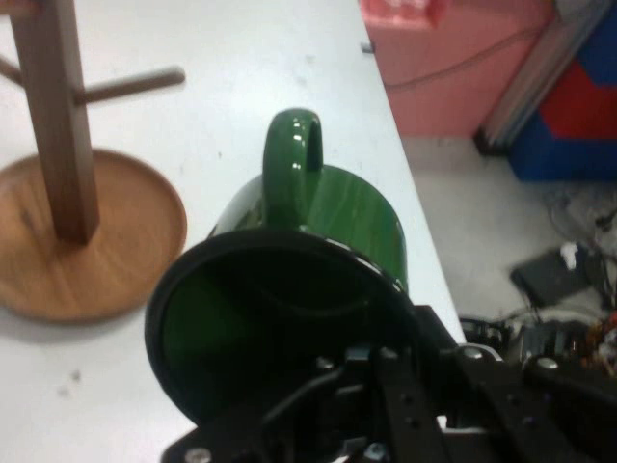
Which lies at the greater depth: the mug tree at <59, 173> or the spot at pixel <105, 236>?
the spot at pixel <105, 236>

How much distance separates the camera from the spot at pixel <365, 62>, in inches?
25.1in

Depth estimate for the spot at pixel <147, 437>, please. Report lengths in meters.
0.348m

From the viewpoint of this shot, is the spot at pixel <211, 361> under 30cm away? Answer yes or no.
yes

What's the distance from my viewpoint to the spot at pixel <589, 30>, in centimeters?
120.0cm

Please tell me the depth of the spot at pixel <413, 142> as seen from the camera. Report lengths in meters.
1.461m

